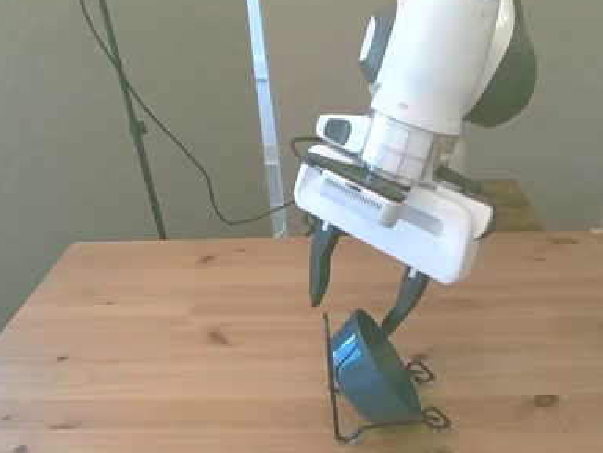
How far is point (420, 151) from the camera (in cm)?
54.4
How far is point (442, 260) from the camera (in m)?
0.566
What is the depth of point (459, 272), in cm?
56.5
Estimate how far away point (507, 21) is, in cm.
64.1
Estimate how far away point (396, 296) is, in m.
0.608
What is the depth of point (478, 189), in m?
0.548
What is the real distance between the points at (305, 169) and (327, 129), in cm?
5.3
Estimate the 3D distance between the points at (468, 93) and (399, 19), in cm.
8.7
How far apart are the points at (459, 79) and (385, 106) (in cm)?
6.7
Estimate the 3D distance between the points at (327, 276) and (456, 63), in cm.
25.9
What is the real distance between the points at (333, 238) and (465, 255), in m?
0.147
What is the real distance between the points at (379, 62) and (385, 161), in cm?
9.9
